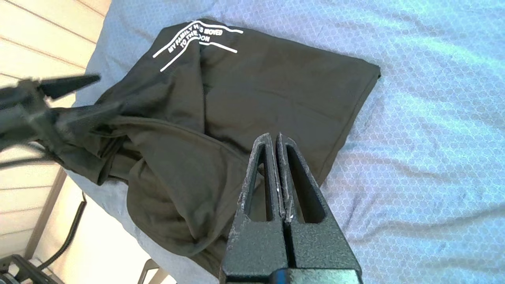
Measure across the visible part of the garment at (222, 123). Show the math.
Physical size ≈ 33.3 cm
Endpoints: (138, 226), (290, 41)
Size in pixels = sqrt((290 - 138)^2 + (226 - 41)^2) = 239 px
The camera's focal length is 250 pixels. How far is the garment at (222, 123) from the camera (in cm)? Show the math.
Depth = focal length * physical size / size in pixels = 250 * 33.3 / 239 = 34.8 cm
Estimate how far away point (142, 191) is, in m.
0.36
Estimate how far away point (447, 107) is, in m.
0.26
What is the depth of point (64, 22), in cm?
102.9
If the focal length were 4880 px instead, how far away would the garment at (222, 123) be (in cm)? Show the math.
Depth = focal length * physical size / size in pixels = 4880 * 33.3 / 239 = 679.9 cm
